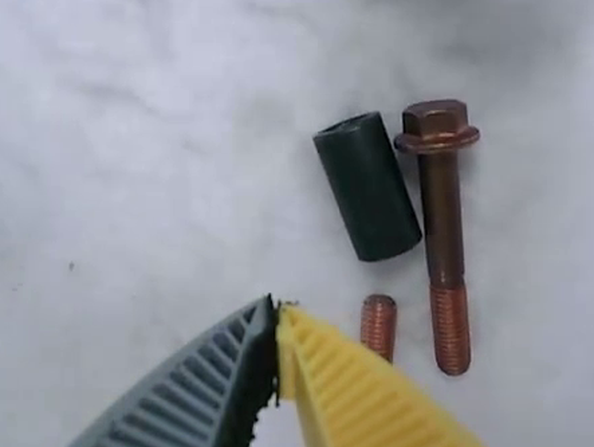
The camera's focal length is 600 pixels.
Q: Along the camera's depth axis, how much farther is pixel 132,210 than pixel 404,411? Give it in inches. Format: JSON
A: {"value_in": 2.7}
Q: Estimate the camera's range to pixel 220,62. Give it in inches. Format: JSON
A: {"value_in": 6.1}
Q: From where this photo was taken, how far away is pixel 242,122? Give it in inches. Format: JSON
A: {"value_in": 6.3}
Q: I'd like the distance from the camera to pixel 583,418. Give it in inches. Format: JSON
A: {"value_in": 6.7}
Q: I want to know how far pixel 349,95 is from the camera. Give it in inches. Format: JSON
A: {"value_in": 6.1}
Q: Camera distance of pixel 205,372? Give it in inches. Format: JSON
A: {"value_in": 4.2}
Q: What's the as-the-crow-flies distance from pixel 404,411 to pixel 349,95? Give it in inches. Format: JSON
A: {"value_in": 3.4}
